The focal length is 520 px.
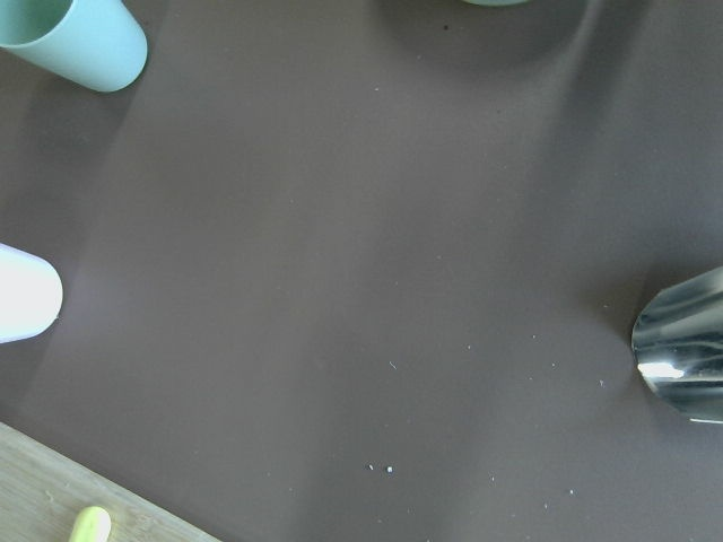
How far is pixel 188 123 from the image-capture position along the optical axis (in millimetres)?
364

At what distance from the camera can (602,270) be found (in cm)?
30.4

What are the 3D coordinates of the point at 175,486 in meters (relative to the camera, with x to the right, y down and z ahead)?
(-0.120, 0.140, 0.336)

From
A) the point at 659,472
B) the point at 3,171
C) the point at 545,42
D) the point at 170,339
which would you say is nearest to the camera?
the point at 659,472

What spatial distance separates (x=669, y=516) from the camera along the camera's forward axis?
28.4cm

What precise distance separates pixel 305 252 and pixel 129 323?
0.131 meters

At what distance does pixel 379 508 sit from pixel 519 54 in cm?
29.2

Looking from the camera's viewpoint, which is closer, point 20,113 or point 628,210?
point 628,210

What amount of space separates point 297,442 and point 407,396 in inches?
2.93

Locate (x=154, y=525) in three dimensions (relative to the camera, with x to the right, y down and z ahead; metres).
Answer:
(-0.133, 0.164, 0.332)

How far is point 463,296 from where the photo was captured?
1.040 feet

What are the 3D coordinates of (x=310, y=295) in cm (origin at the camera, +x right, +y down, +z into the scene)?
(-3.4, 1.7, 33.4)

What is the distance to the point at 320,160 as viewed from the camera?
0.343 m

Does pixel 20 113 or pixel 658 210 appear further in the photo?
pixel 20 113

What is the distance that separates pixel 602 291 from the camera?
30.3 centimetres

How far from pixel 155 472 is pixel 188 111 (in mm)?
245

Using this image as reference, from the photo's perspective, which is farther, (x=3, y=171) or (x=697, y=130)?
(x=3, y=171)

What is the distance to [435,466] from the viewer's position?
1.013 ft

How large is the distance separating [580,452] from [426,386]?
0.093 meters

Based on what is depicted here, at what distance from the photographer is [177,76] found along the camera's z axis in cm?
37.0

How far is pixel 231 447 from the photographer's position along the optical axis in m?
0.332

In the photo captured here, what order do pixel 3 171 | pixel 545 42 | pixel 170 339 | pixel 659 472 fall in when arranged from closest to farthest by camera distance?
pixel 659 472
pixel 545 42
pixel 170 339
pixel 3 171

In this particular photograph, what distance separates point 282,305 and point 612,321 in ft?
0.652
